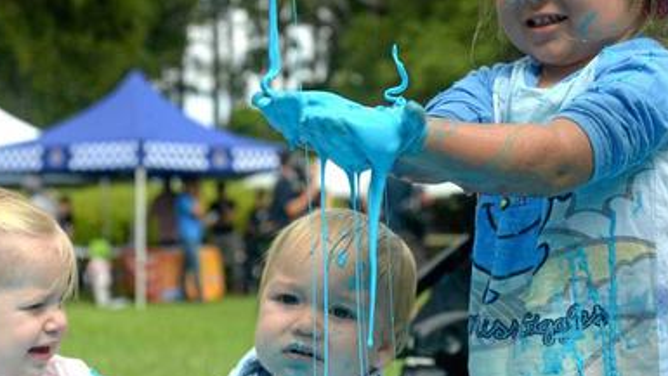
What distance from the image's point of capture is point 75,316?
539 inches

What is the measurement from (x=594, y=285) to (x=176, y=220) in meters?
15.4

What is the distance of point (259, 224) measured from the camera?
17.4 metres

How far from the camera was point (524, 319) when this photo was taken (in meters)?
2.27

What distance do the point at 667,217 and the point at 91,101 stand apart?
95.7 feet

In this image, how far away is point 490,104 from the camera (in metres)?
2.34

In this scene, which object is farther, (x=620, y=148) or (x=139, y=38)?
(x=139, y=38)

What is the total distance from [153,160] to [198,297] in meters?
1.99

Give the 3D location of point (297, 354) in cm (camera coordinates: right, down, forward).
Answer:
(-7, 30, 253)

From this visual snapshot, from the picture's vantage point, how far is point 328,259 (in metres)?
2.54

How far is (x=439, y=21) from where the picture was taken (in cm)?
2509

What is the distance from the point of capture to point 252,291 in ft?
60.7

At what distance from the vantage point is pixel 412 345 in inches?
187

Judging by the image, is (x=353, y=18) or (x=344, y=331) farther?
(x=353, y=18)

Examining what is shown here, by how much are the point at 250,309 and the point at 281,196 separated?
125 centimetres

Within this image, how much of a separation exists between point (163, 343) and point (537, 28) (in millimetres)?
8234

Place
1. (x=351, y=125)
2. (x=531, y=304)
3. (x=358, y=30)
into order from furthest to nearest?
(x=358, y=30)
(x=531, y=304)
(x=351, y=125)

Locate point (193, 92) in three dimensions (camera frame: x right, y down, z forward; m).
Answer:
(-4.34, -2.95, 43.69)

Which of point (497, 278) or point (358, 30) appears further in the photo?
point (358, 30)

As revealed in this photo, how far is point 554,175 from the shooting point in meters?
1.93

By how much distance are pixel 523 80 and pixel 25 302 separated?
946mm

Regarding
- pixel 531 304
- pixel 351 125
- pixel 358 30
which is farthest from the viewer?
pixel 358 30

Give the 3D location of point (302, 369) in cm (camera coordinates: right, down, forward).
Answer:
(-6, 33, 254)
